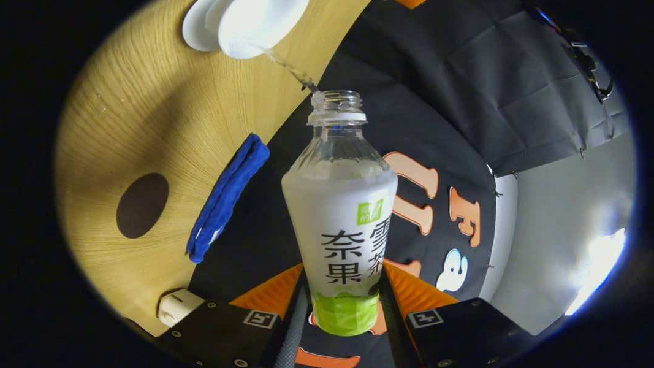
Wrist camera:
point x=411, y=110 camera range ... 634 millimetres
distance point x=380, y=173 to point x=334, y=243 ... 43 millimetres
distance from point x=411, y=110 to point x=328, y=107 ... 691 millimetres
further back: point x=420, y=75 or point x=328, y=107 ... point x=420, y=75
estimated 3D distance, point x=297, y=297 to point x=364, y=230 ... 61 millimetres
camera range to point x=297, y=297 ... 93 millimetres
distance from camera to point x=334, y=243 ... 87 millimetres
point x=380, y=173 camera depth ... 83 millimetres
